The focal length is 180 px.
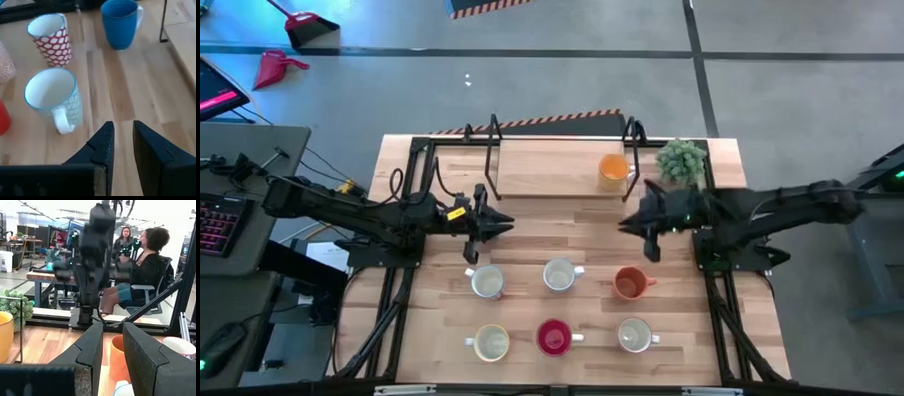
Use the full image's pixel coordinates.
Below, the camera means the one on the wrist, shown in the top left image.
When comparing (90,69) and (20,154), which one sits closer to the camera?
(20,154)

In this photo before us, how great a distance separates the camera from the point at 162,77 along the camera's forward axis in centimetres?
39.9

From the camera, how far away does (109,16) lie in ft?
1.28

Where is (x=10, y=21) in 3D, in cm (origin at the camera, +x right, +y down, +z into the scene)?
(-30.6, -26.9, 63.3)

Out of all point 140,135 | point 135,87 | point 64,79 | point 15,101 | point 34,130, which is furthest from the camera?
point 15,101

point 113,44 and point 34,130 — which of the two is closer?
point 34,130

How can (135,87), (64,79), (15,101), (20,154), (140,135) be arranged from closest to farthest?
(140,135), (64,79), (20,154), (135,87), (15,101)

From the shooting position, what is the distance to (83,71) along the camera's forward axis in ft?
1.46

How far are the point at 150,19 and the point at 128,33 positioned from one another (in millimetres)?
165

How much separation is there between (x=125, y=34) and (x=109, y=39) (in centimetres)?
4.9

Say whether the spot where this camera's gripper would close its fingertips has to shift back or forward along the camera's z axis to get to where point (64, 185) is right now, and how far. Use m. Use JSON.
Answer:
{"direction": "back", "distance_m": 0.072}

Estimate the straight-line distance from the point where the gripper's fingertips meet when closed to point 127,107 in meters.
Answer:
0.26

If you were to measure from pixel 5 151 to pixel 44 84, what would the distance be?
15.7cm

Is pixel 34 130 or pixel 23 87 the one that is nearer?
pixel 34 130

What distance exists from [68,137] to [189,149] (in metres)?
0.22

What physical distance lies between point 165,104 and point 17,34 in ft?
1.67

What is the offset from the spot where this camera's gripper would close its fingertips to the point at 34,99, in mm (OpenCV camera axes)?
(-123, -16, 195)

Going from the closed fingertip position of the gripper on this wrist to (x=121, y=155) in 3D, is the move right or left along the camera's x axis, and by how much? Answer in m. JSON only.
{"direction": "right", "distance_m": 0.025}

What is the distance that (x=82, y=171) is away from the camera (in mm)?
35

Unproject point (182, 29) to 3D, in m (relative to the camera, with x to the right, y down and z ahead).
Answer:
(0.204, -0.166, 0.417)

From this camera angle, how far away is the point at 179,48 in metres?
0.38

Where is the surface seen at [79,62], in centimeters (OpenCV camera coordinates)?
(-4.8, -9.2, 46.5)

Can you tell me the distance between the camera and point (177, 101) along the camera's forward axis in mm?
359

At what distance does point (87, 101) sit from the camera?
0.39 meters

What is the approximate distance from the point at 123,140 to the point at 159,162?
0.27 m

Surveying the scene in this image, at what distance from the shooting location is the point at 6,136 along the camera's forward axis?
0.37m

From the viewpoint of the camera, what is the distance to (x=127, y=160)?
306 mm
